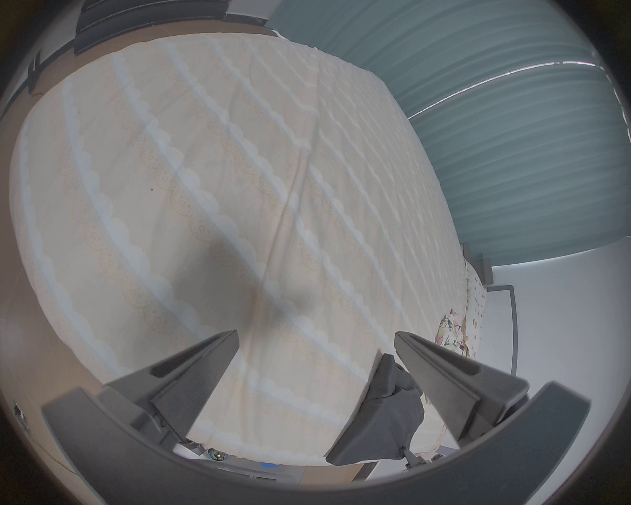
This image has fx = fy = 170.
How much further from the lens than the spot at pixel (212, 288) is the spot at pixel (299, 145)? Use inches.
Answer: ~3.2 in.
How much further from the lens than the spot at pixel (168, 183) is the spot at pixel (207, 146)? Use inches.
Answer: ~0.9 in.
How much further from the lens than the spot at pixel (311, 369) is the spot at pixel (456, 273)? Use inches.
Answer: ~25.8 in.
What depth does the camera see the spot at pixel (281, 330) at? Use inches.
Answer: ~6.3 in.
